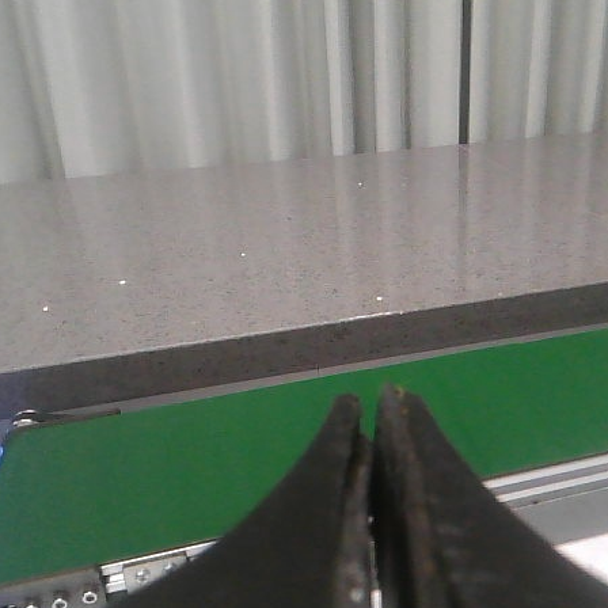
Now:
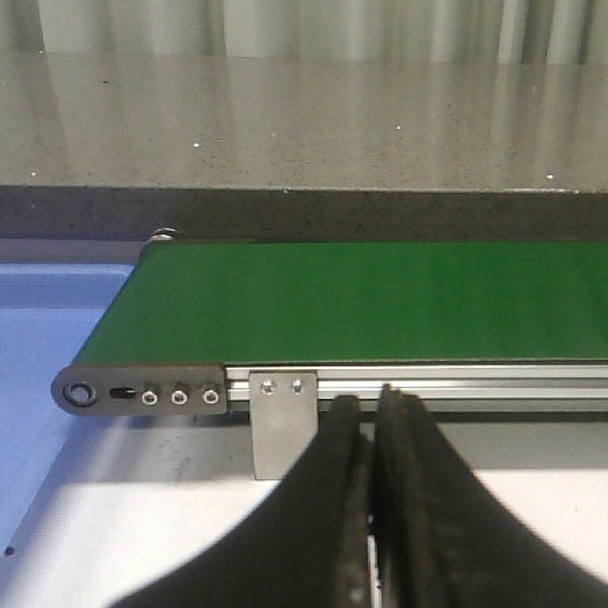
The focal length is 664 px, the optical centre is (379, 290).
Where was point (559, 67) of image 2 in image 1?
[389, 155]
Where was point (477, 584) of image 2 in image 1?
on the gripper
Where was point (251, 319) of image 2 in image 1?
[120, 506]
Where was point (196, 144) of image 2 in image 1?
[45, 307]
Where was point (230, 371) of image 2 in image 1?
[104, 569]
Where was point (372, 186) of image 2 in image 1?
[222, 335]
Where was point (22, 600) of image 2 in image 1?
out of view
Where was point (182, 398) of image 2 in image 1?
[62, 604]
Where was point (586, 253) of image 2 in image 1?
[415, 371]
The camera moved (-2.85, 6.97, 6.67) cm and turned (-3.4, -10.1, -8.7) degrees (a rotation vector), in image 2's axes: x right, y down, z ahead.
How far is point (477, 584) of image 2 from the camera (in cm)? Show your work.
Match in image 1: it moves with the camera, so can't triangulate
Depth by eye ≈ 6.4 cm
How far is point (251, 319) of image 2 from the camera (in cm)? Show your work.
Match in image 1: (120, 506)
Lens distortion: small
With the camera's turn undone = (120, 506) rotated by (3.4, 10.1, 8.7) degrees = (226, 423)
Shift in y = 423 - 319 = 104 px
Pixels from centre = 423 - 290 = 133 px
Depth = (focal length · move down - pixels from centre · move ahead) / shift = (664 · 6.97 - 133 · 6.67) / 104 = (4628.08 - 887.11) / 104 = 3740.97 / 104 = 36.0 cm
